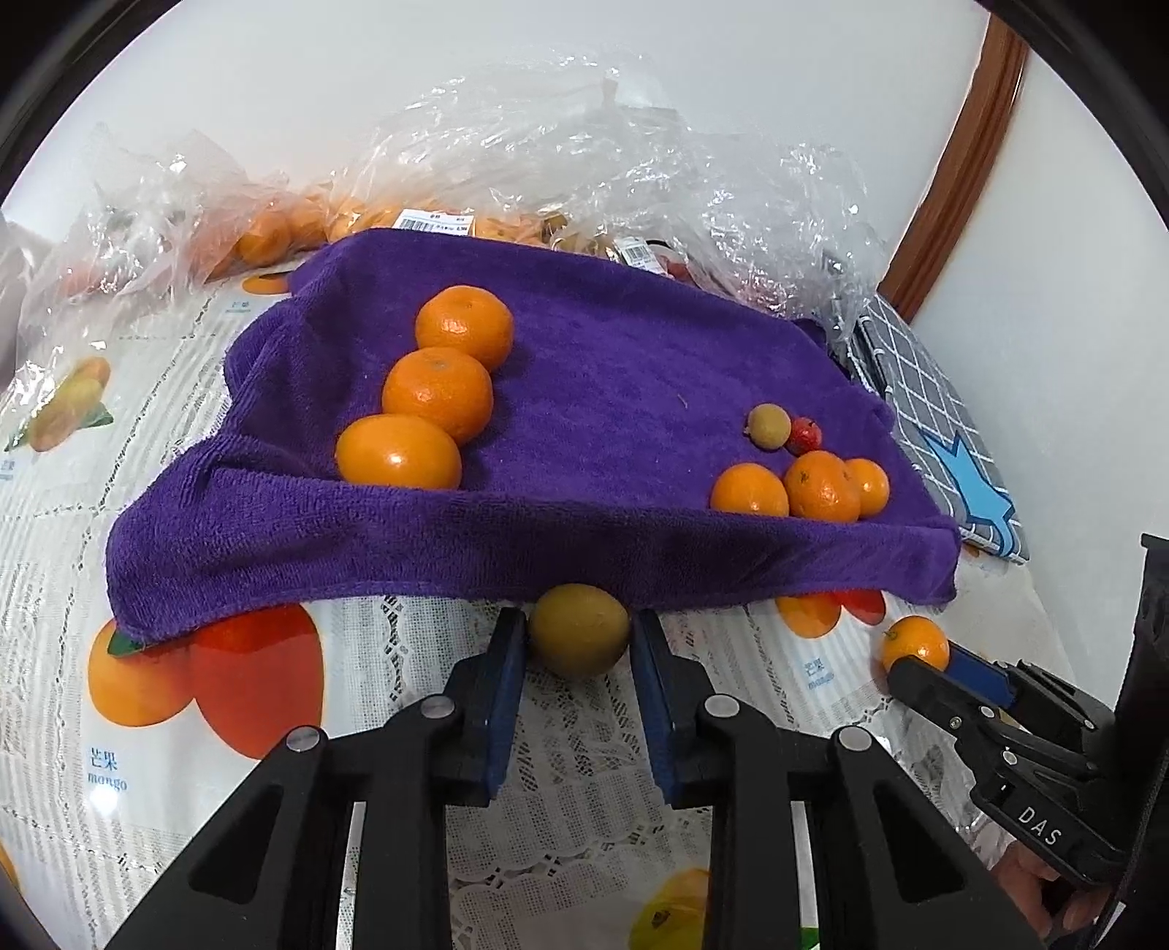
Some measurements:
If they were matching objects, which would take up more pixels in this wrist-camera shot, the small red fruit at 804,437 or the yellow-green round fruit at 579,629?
the yellow-green round fruit
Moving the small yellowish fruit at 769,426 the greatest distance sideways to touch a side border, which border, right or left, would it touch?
left
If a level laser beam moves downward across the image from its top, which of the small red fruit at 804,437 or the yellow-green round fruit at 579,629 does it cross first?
the small red fruit
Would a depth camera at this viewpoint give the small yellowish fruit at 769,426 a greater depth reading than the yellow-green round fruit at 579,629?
yes
